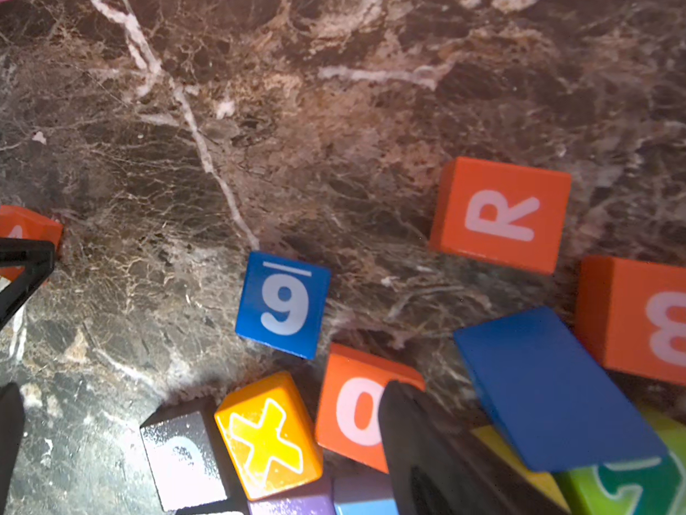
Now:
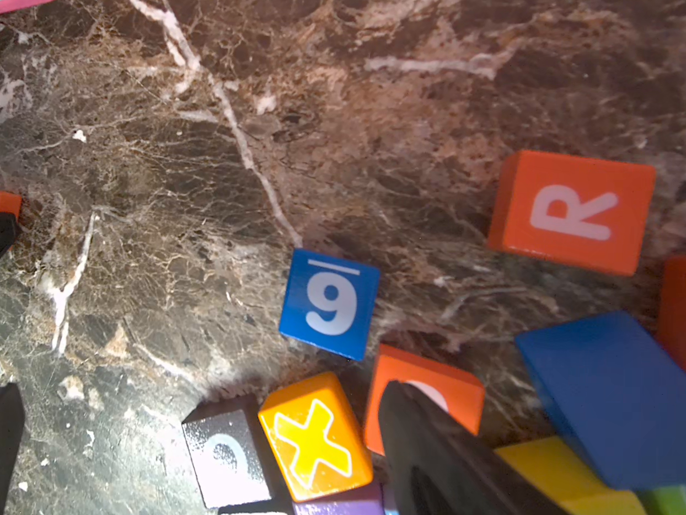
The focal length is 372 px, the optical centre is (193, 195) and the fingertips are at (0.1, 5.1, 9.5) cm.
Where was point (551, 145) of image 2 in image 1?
[485, 153]
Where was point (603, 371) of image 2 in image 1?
[528, 363]
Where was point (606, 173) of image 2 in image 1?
[530, 179]
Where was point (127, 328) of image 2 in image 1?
[86, 333]
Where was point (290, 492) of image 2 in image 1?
[245, 490]
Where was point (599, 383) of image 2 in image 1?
[524, 374]
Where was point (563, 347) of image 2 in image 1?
[495, 342]
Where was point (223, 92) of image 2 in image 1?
[184, 96]
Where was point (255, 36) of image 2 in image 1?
[214, 42]
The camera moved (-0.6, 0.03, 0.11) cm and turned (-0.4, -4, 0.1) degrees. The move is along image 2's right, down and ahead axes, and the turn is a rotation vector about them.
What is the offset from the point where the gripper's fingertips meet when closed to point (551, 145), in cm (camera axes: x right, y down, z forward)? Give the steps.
Match in image 1: (485, 153)
Lens distortion: small
With the camera's turn undone = (485, 153) rotated by (0.4, 4, -0.1) degrees = (530, 147)
Disparity in x = 530 - 551 = -21 px
Pixels from centre = 530 - 193 = 337 px
Depth = (focal length × move right - pixels from centre × move ahead) / disparity = (372 × (-0.6) - 337 × 0.11) / (-21) = (-223.2 - 37.07) / (-21) = -260.27 / (-21) = 12.4 cm
Right of the camera = (x - centre x) × depth / focal length = (551 - 193) × 12.4 / 372 = 11.9 cm
Down from the camera = (y - centre y) × depth / focal length = (145 - 195) × 12.4 / 372 = -1.7 cm
From the fingertips = (right, down, depth) - fingertips = (11.9, -1.7, 12.4) - (0.1, 5.1, 9.5) = (11.8, -6.8, 2.9) cm
Between the fingers? no
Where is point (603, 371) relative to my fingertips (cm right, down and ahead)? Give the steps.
Match in image 1: (528, 363)
Lens distortion: small
With the camera's turn undone = (528, 363) rotated by (0.4, 4, -0.1) degrees = (577, 371)
Disparity in x = 577 - 603 = -26 px
Pixels from centre = 577 - 193 = 384 px
Depth = (focal length × move right - pixels from centre × move ahead) / disparity = (372 × (-0.6) - 384 × 0.11) / (-26) = (-223.2 - 42.24) / (-26) = -265.44 / (-26) = 10.2 cm
Right of the camera ≈ 11.3 cm
Down from the camera ≈ 4.5 cm
From the fingertips = (right, down, depth) - fingertips = (11.3, 4.5, 10.2) - (0.1, 5.1, 9.5) = (11.2, -0.6, 0.7) cm
Between the fingers? no
